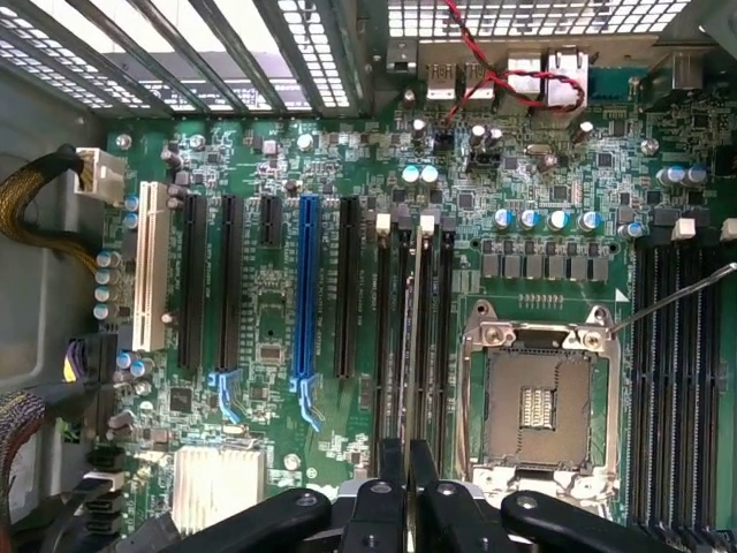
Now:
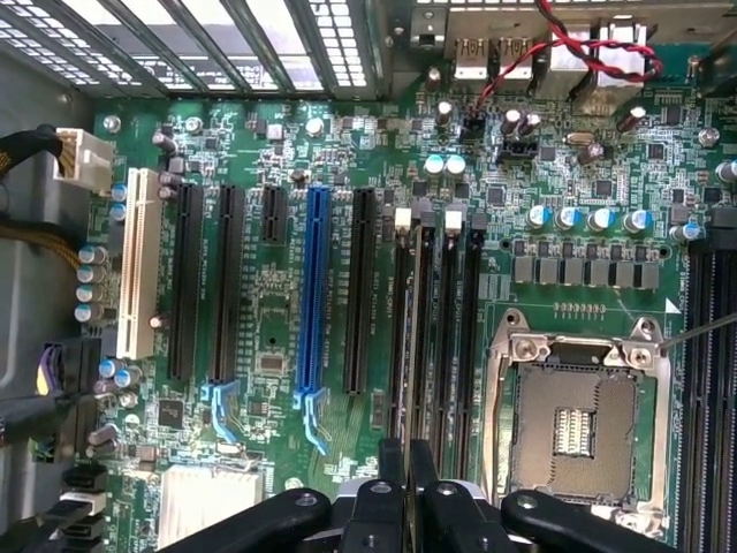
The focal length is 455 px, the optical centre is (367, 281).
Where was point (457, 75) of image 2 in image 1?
[429, 96]
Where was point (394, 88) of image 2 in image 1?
[376, 105]
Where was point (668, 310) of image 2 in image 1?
[618, 299]
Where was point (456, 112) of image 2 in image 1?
[430, 127]
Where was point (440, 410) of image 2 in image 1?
[420, 391]
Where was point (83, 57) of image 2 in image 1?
[97, 84]
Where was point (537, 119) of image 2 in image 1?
[499, 133]
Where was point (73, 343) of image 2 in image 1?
[93, 338]
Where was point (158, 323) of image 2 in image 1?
[168, 319]
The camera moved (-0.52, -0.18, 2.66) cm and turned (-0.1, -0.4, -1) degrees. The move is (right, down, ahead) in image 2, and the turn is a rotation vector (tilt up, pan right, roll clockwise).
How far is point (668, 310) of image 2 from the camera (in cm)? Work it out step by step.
Same point in image 1: (618, 299)
Lens distortion: small
Corrected for the turn = (618, 299) rotated by (0.1, 0.4, 1) degrees = (622, 303)
Shift in x = 622 − 668 = -46 px
Pixels from centre = 622 − 367 = 255 px
Depth = (focal length × move right − pixels from centre × move ahead) / shift = (455 × (-0.52) − 255 × 2.66) / (-46) = (-236.6 − 678.3) / (-46) = -914.9 / (-46) = 19.9 cm
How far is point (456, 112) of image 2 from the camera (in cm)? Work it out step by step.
Same point in image 1: (430, 127)
Lens distortion: small
Corrected for the turn = (430, 127) rotated by (0.1, 0.4, 1) degrees = (436, 127)
Shift in x = 436 − 456 = -20 px
Pixels from centre = 436 − 367 = 69 px
Depth = (focal length × move right − pixels from centre × move ahead) / shift = (455 × (-0.52) − 69 × 2.66) / (-20) = (-236.6 − 183.54) / (-20) = -420.14 / (-20) = 21.0 cm
